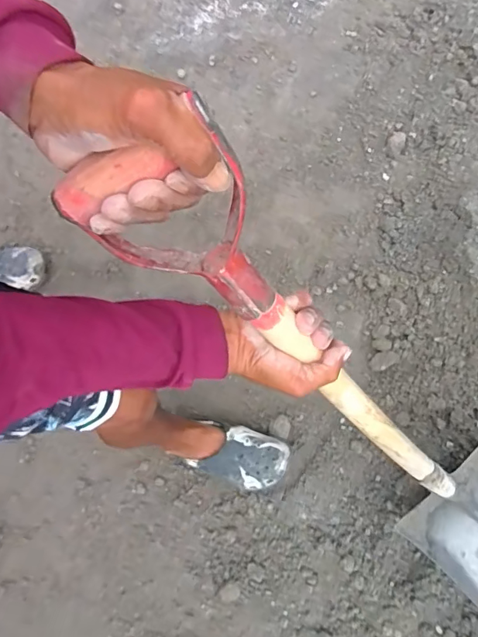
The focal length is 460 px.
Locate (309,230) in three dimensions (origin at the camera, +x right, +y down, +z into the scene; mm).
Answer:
(170, -213, 1095)

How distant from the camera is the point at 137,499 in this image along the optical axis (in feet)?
3.302

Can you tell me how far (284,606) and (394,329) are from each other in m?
0.619

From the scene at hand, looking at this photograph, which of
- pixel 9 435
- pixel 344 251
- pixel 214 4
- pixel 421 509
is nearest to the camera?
pixel 9 435

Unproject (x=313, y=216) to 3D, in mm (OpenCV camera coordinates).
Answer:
(183, -248, 1103)

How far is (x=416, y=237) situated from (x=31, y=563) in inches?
42.82

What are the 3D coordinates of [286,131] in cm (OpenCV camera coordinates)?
(12.4, -47.5, 115.8)

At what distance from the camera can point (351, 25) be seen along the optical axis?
1.202 m

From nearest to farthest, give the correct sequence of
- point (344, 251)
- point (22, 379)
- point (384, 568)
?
1. point (22, 379)
2. point (384, 568)
3. point (344, 251)

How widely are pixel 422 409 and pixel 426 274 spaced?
287 mm

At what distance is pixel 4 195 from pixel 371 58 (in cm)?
101.5

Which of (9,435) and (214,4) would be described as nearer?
(9,435)

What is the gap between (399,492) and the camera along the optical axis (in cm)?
89.9

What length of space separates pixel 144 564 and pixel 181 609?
0.117 metres

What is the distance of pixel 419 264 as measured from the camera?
0.997 m

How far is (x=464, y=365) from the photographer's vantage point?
3.004ft

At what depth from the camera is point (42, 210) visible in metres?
1.221

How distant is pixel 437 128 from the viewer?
41.85 inches

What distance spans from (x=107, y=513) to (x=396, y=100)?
1.188 metres

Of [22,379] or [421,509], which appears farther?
[421,509]

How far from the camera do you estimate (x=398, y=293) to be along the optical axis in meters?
0.993

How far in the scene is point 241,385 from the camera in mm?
1027
